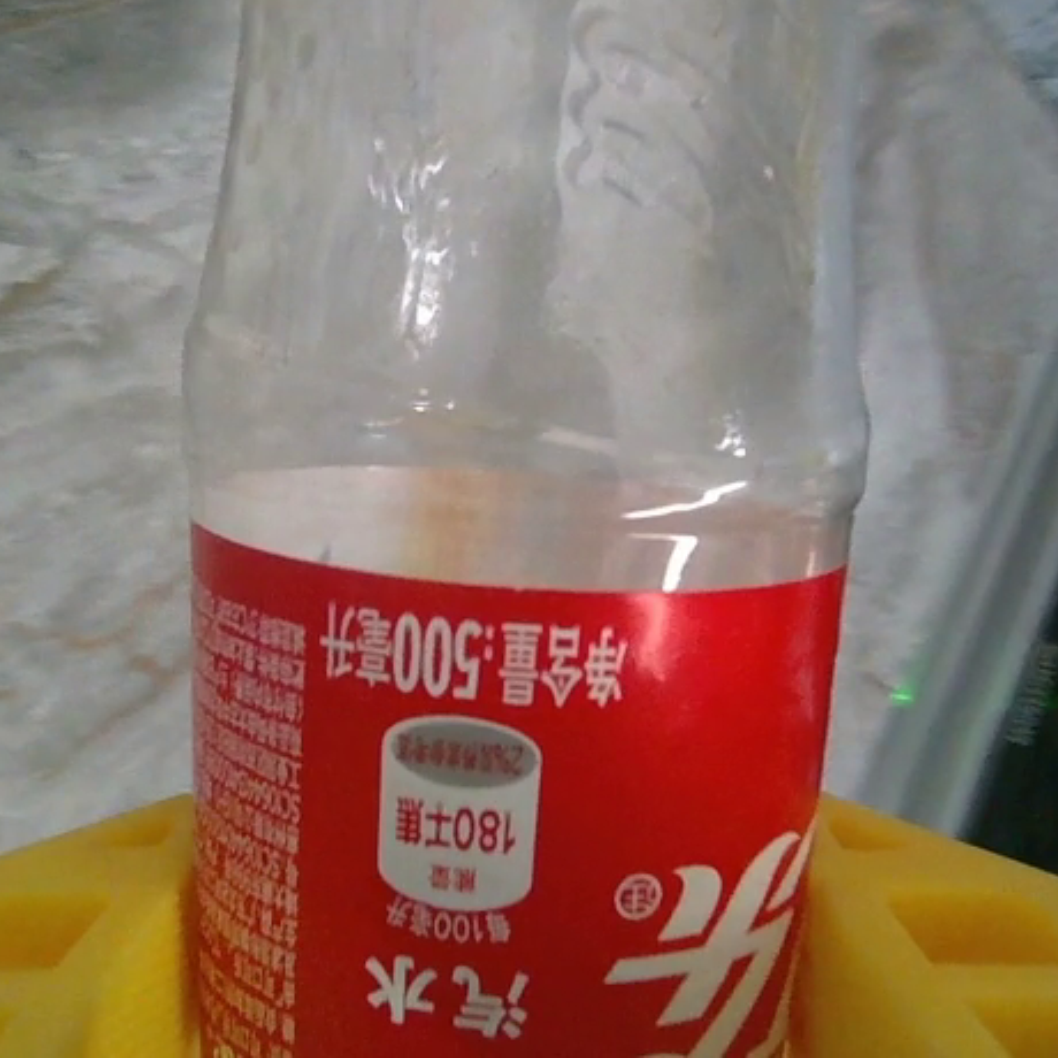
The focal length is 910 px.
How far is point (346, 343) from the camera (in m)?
0.061
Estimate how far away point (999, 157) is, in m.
0.376
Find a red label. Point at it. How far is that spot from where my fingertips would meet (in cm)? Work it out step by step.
Where the fingertips would meet: pixel (493, 846), depth: about 9.3 cm
Red label: pixel (507, 817), depth: about 5.6 cm
Ahead = object depth - fingertip depth = 5.6 - 9.3 = -3.7 cm
Right of the fingertips: about 0.0 cm
Down from the fingertips: about -1.6 cm
Straight-line distance = sqrt(ahead^2 + right^2 + down^2) = sqrt((-3.7)^2 + 0.0^2 + (-1.6)^2) = 4.0 cm
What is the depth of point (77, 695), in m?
0.192
